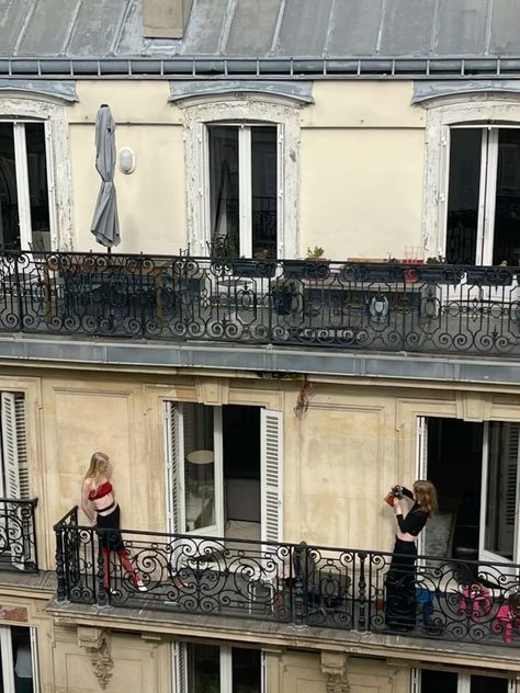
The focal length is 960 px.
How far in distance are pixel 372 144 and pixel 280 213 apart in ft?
5.47

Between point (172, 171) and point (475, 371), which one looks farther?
point (172, 171)

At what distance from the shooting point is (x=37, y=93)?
1434 centimetres

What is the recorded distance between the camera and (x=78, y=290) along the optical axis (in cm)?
1299

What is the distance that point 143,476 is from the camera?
44.1ft

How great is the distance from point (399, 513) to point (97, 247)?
6.19m

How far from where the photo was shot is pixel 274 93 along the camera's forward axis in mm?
13633

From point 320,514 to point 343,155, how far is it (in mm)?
5101

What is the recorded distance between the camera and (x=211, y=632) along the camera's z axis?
12.7 meters

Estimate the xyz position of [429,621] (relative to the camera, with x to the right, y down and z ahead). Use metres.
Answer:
(2.16, 3.50, 12.23)

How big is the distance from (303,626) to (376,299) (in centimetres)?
434

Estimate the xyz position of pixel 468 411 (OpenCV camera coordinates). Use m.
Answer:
(2.63, 0.82, 12.11)

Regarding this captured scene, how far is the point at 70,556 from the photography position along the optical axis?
13.0 m

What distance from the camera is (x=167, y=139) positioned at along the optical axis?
14242mm

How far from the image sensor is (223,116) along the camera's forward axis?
13883 millimetres

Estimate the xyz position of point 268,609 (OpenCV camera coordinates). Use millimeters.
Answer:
(110, 3507, 12828)

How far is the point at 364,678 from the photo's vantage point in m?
13.1

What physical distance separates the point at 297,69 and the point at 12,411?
20.7ft

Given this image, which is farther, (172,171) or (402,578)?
(172,171)

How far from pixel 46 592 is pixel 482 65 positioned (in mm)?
9500
